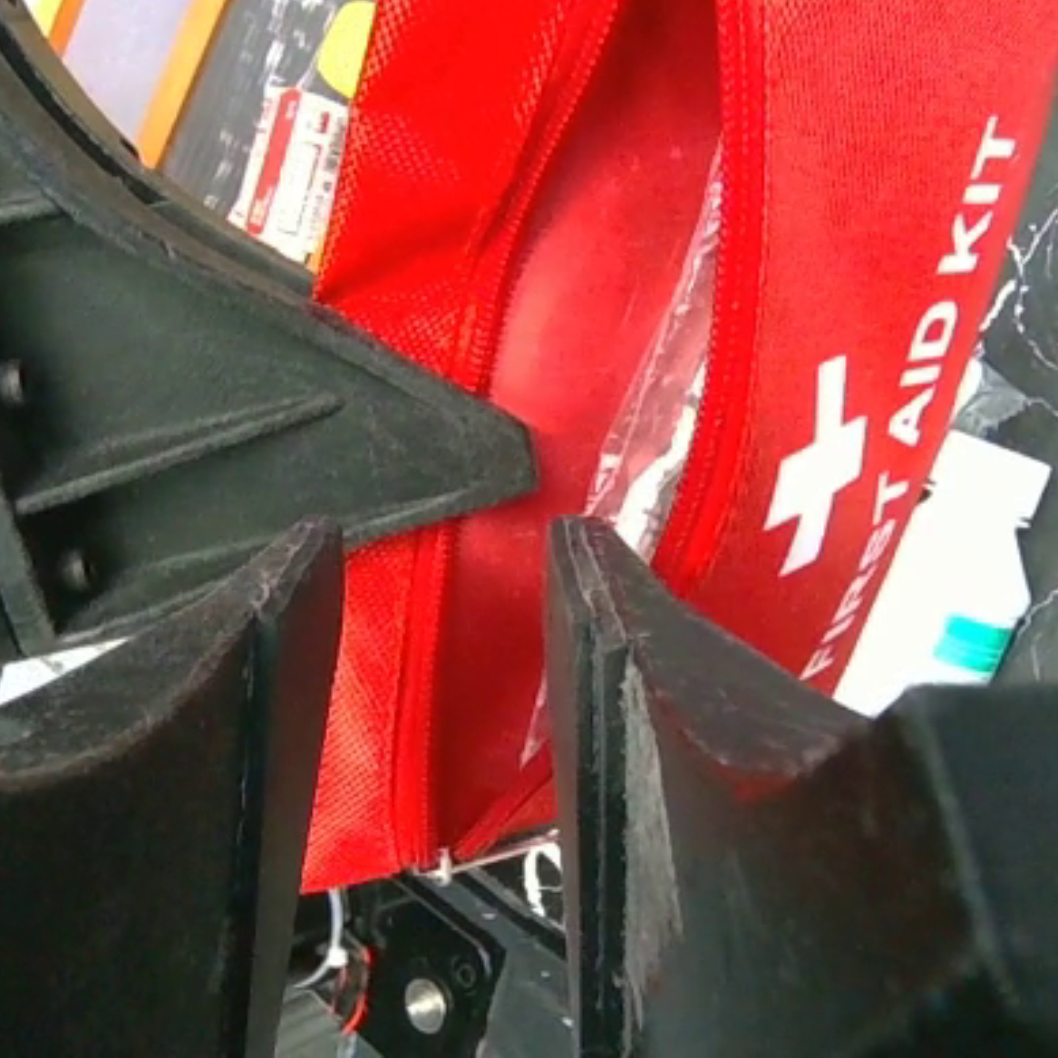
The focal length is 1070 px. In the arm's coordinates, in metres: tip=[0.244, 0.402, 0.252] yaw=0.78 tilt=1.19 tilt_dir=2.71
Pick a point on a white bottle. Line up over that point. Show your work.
White bottle: at (953, 596)
Spot straight below the gripper: (905, 567)
Offset right in the picture ~ 0.011 m
Offset up in the picture ~ -0.008 m
Picture right, in the arm's axes = (cos(yaw), sin(yaw)) = (cos(0.78), sin(0.78)) = (0.711, 0.703)
Picture up, in the arm's axes = (-sin(yaw), cos(yaw)) = (-0.703, 0.711)
Move = offset right * picture right + offset up * picture up = 0.011 * (0.711, 0.703) + (-0.008) * (-0.703, 0.711) = (0.013, 0.002) m
Target = tip + move = (0.244, 0.402) + (0.013, 0.002) = (0.257, 0.404) m
Length of the move = sqrt(0.013**2 + 0.002**2) = 0.013 m
Lined up to begin with (within 0.02 m)? 0.013 < 0.02, so yes
